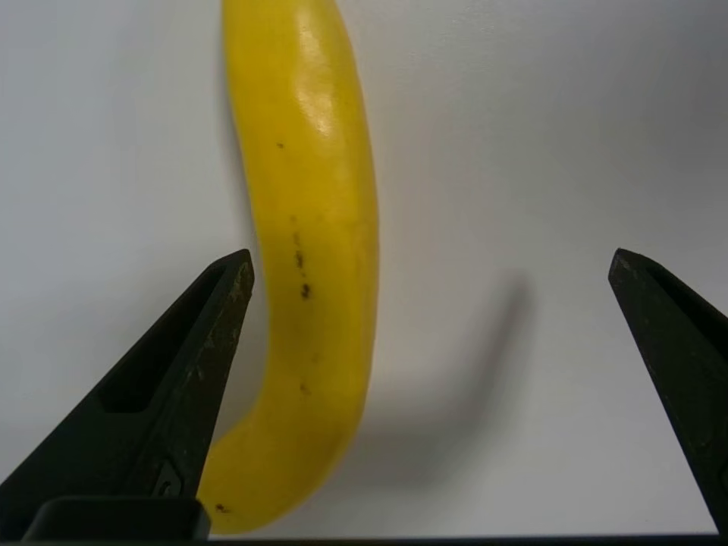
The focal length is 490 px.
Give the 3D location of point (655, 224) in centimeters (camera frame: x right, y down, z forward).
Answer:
(10.0, -1.7, 16.1)

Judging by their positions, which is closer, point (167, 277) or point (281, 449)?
point (281, 449)

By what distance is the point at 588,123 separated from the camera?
0.15 meters

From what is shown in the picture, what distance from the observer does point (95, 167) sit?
16.7 centimetres

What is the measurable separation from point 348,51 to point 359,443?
143 millimetres

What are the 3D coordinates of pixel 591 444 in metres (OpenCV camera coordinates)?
(0.091, 0.068, 0.189)

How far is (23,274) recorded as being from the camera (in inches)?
7.14

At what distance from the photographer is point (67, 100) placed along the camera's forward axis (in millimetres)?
161

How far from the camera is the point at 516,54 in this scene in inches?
5.80

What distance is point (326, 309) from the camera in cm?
13.6

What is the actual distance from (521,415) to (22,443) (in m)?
0.20

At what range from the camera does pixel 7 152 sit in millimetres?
168

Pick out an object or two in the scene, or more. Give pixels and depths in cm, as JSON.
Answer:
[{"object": "banana", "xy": [314, 250], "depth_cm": 13.2}]

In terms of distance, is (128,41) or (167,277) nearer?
(128,41)

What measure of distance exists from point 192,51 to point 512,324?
5.51 inches

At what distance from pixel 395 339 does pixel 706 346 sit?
0.357ft

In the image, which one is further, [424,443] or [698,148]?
[424,443]

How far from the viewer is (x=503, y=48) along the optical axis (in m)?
0.15
